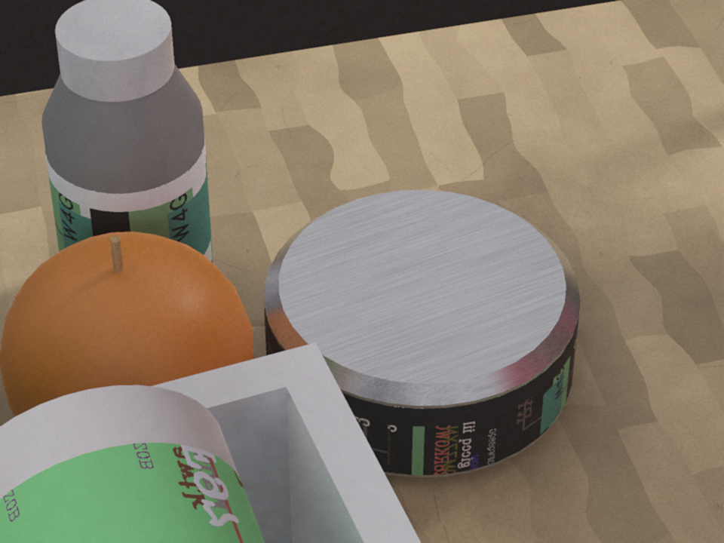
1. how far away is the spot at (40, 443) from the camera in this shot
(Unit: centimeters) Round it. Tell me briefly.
Maybe 37 cm.
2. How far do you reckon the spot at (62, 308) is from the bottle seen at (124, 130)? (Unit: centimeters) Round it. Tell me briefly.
I get 5 cm.
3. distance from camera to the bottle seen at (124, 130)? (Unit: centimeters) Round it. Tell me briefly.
Around 51 cm.
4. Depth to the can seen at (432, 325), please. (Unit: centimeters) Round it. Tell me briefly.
Roughly 51 cm from the viewpoint.
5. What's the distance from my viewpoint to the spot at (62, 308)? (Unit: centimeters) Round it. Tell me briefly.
Its depth is about 48 cm.
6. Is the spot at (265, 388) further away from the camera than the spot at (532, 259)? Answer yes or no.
no
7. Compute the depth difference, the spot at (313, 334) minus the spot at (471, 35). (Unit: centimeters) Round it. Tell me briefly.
Approximately -16 cm.
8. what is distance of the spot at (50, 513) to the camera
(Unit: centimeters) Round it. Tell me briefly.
About 36 cm.
